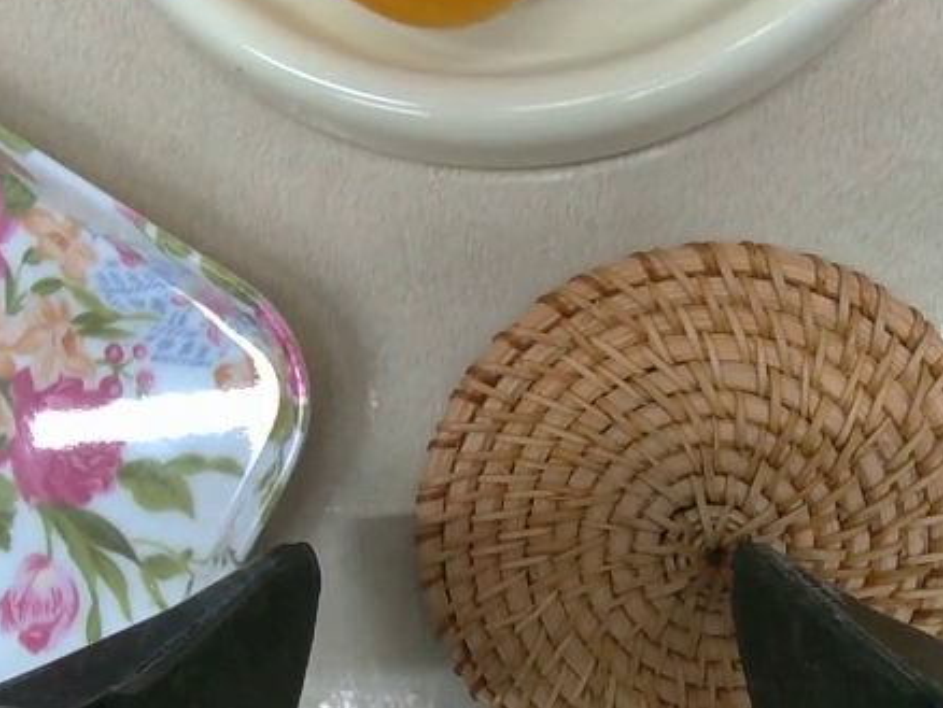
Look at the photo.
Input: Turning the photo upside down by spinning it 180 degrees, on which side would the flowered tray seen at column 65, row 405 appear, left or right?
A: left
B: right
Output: B
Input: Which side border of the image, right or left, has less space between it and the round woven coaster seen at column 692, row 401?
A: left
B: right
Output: B
